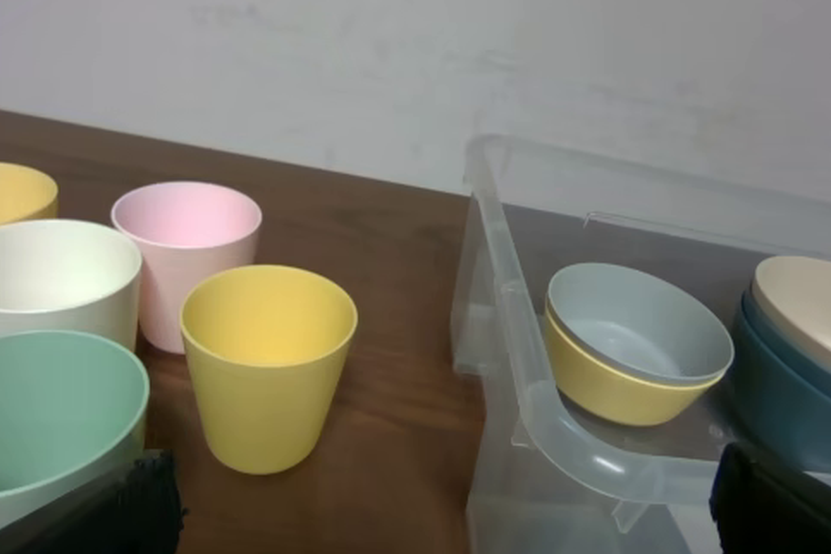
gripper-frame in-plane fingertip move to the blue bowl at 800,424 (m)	right by 0.210, then down by 0.143
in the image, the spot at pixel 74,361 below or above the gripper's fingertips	above
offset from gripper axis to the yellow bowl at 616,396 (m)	right by 0.105, then down by 0.133
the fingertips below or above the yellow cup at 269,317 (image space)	below
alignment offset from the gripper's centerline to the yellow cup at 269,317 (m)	left by 0.087, then down by 0.074
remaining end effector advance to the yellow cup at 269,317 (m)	0.182
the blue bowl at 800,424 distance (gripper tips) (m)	0.311
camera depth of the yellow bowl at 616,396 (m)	0.326
